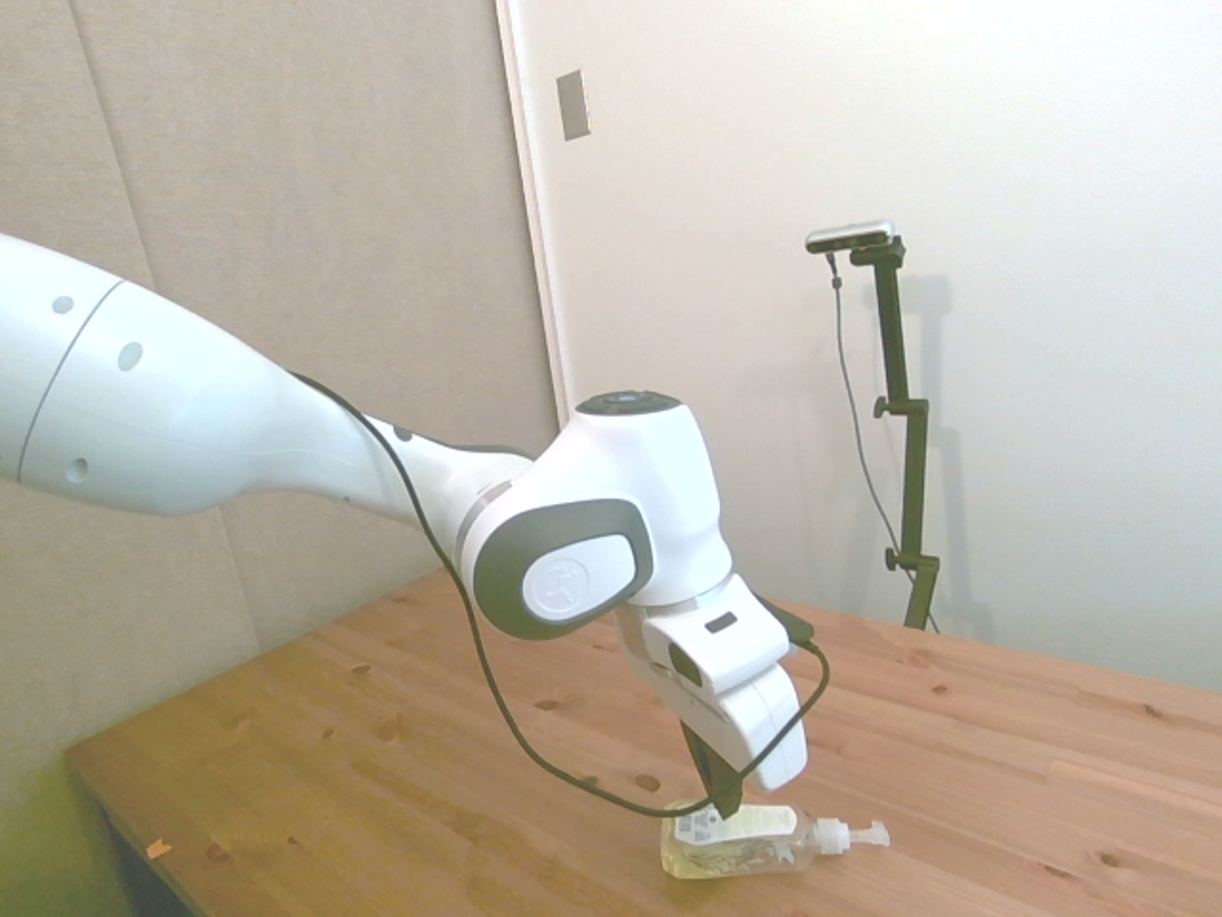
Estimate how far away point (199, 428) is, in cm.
35.3
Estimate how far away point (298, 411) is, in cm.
43.7
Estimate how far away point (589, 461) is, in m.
0.45
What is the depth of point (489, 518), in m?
0.45
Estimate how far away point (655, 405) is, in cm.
46.1
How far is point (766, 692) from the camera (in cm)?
46.6
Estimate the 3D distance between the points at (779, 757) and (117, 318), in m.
0.43
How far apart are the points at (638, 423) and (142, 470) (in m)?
0.26
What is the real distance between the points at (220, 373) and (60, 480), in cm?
8.2
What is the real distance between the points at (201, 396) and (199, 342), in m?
0.03
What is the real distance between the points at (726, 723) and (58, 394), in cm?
40.5
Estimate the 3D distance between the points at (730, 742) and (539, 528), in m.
0.20
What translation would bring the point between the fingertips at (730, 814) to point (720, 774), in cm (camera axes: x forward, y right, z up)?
-3.6, -1.3, 4.7
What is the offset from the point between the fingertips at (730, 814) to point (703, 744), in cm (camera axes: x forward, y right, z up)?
-3.5, -2.5, 6.9
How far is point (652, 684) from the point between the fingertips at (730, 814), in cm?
12.0
